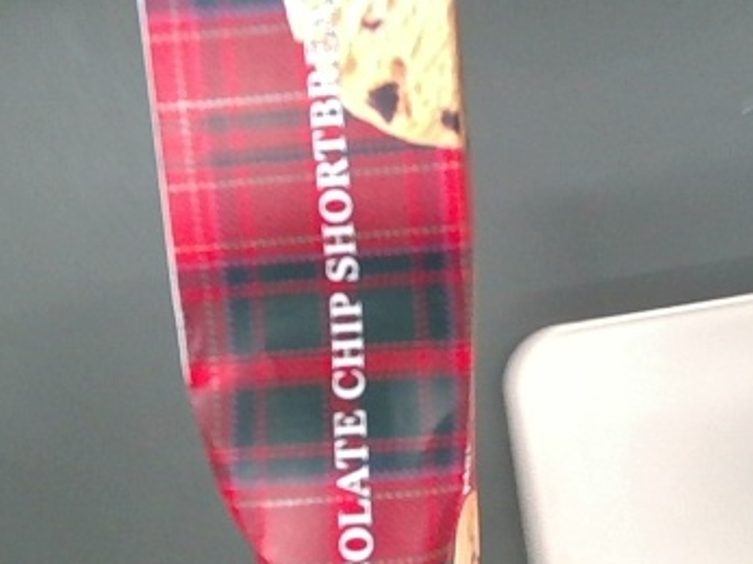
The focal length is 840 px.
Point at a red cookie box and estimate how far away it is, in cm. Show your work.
Position in the image: (324, 359)
Edge pixels: (189, 400), (471, 366)
Apparent size = √((471 − 189)² + (400 − 366)²) = 284 px
Real size ≈ 3.6 cm
Distance = focal length × real size / apparent size = 840 × 3.6 / 284 = 10.6 cm
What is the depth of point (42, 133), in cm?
45.2
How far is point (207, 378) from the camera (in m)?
0.107
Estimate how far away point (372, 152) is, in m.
0.102
